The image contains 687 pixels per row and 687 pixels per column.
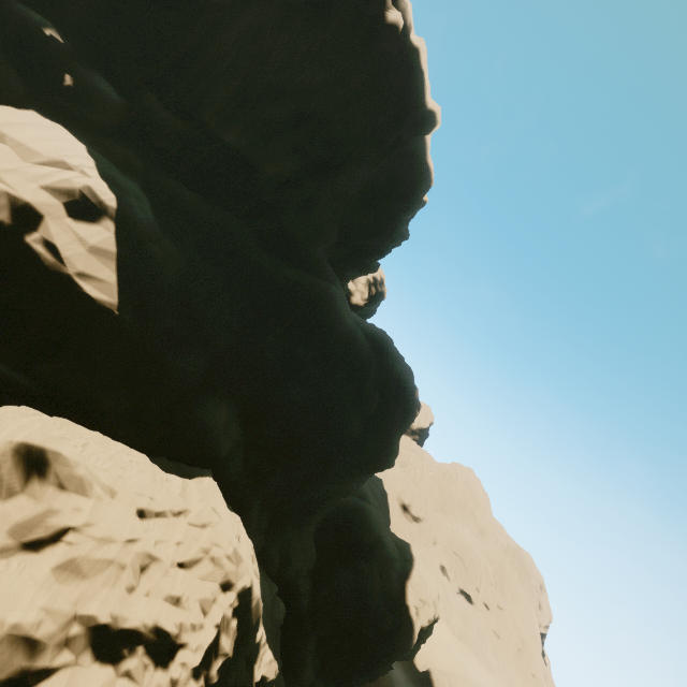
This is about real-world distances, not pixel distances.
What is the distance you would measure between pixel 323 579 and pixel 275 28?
4234cm

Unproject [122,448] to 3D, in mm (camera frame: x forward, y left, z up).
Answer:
(13609, 8740, -4147)

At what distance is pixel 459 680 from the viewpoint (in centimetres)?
3938

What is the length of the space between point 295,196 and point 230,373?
614 inches

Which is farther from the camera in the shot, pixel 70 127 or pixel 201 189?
pixel 201 189

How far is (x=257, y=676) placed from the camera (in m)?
16.8

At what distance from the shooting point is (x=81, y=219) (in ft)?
51.5

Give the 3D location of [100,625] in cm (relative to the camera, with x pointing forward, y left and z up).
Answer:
(979, 693, -803)

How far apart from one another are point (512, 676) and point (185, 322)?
231ft

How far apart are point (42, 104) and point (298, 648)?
3894 centimetres

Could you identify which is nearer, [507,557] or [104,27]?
[104,27]

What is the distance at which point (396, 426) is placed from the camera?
1248 inches

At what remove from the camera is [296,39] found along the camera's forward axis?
22031 millimetres

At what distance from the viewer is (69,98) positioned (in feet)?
58.9

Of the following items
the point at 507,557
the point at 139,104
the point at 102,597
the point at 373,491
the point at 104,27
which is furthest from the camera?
the point at 507,557

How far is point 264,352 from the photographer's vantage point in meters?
27.2

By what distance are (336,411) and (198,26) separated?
90.5 ft

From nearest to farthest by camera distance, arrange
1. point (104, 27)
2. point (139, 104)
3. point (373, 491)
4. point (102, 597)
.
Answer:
point (102, 597) < point (104, 27) < point (139, 104) < point (373, 491)

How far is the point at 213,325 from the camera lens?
23.3m

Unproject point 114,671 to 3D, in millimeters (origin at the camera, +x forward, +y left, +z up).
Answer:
(9953, 6641, -9502)

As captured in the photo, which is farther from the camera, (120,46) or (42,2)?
(120,46)

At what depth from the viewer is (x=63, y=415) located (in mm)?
17297

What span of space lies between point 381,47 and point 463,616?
76.8 metres
